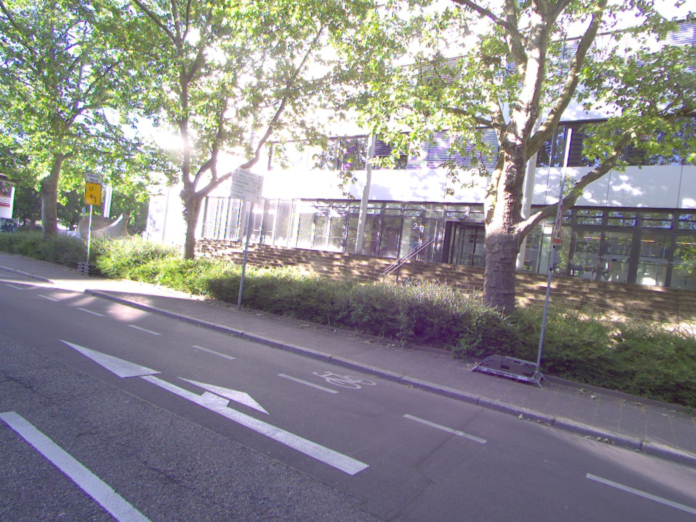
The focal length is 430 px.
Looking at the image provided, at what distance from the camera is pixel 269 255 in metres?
22.1

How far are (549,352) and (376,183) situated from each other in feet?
60.6

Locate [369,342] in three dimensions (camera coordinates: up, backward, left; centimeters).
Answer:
(-165, -901, -46)

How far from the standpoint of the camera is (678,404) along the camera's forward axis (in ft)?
20.7

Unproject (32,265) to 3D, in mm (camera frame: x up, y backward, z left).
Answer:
(-167, -17528, 12424)

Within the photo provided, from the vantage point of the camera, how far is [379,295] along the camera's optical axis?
9641mm

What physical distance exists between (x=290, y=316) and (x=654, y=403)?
7614 mm

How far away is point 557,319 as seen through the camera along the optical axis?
9.04 m

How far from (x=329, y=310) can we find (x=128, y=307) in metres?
4.99

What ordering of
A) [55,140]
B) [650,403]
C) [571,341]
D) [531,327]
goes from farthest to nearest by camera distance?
[55,140]
[531,327]
[571,341]
[650,403]

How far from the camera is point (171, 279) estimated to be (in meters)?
13.5

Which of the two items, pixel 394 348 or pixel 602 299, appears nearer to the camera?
pixel 394 348

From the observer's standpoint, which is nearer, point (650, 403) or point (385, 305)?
point (650, 403)

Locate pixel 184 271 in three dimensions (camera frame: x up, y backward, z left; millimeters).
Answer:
(-326, -13580, 5064)

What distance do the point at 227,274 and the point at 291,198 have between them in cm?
1610

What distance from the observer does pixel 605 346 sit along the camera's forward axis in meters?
7.27

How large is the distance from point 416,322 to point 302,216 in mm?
20555

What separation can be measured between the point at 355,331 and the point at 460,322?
252 cm

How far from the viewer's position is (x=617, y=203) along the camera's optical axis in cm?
1785

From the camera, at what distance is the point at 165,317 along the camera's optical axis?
32.8 ft

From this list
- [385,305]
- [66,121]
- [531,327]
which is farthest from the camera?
[66,121]

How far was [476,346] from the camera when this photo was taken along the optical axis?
796 centimetres

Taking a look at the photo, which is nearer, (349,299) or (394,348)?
(394,348)
